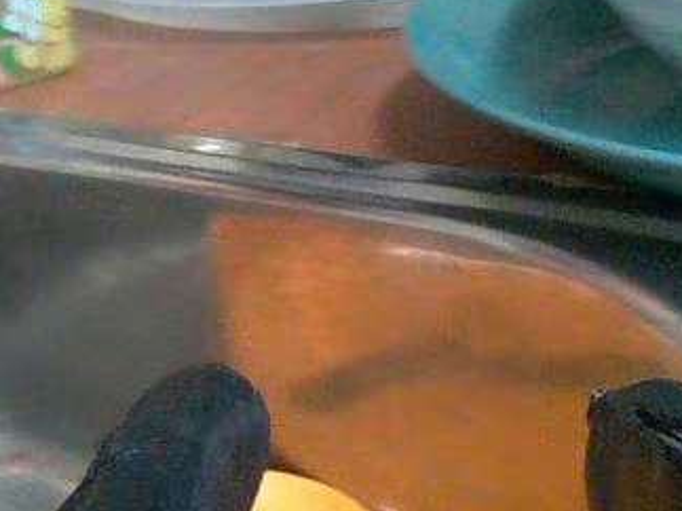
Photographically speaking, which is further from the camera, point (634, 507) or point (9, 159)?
point (9, 159)

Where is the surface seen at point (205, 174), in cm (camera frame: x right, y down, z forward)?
(-4.5, -2.6, 28.6)

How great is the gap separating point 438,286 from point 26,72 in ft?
0.753

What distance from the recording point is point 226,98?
1.159 ft

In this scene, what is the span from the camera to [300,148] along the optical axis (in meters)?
0.294

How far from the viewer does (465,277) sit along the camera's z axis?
0.803ft

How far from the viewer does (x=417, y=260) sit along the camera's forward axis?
25.2cm

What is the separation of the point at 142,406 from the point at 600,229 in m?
0.169

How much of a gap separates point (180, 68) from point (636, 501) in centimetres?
33.6

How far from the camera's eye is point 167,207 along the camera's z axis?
28.8 cm

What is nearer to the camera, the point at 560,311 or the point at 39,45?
the point at 560,311

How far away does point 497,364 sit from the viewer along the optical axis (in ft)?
0.816

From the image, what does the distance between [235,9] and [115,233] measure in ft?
0.475

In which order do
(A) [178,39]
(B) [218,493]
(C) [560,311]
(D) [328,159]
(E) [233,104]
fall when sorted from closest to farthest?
1. (B) [218,493]
2. (C) [560,311]
3. (D) [328,159]
4. (E) [233,104]
5. (A) [178,39]

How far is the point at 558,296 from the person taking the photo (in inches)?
8.83

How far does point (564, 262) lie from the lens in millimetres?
223

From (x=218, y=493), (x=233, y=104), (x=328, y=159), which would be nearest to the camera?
(x=218, y=493)

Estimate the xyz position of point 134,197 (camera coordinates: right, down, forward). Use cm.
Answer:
(-7.0, -1.9, 29.2)

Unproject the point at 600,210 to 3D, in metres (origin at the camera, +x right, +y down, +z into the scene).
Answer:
(0.071, -0.012, 0.236)

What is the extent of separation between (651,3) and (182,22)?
242 mm

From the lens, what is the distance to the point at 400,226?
0.251m

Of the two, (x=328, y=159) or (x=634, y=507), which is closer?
(x=634, y=507)

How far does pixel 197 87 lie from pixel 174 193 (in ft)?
0.314
